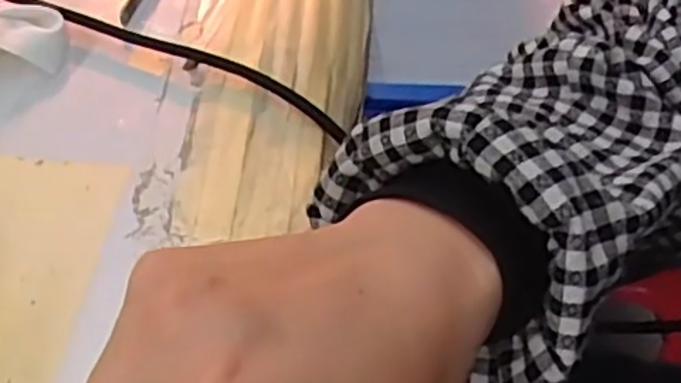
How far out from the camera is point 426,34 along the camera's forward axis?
0.685m

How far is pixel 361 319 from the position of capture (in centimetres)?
18.5

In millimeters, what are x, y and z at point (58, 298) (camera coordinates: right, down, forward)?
(-102, 39, 288)

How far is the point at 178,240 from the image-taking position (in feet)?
1.010

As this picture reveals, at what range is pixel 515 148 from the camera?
226mm

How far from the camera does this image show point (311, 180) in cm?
33.1

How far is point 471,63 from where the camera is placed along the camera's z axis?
2.254 ft

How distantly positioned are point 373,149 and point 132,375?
0.108 meters

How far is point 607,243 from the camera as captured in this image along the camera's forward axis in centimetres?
22.7

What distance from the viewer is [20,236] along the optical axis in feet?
0.989

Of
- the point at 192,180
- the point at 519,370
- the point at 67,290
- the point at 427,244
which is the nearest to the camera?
the point at 427,244

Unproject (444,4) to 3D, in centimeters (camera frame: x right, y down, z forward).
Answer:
(8.5, -15.4, 69.4)

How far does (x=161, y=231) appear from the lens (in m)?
0.309

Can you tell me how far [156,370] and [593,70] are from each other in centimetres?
19.6

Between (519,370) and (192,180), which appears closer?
(519,370)

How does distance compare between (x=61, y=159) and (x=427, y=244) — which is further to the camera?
(x=61, y=159)

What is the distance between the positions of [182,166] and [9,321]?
92 mm

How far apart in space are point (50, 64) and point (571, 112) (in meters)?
0.220

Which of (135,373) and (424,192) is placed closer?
(135,373)

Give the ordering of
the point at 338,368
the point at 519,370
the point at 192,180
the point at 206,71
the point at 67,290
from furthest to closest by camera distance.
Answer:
the point at 206,71 > the point at 192,180 > the point at 67,290 > the point at 519,370 > the point at 338,368

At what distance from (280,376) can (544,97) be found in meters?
0.186

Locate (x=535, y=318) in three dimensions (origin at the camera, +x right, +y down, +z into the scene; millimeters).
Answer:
(55, 37, 244)

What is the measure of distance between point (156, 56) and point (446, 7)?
15.02 inches
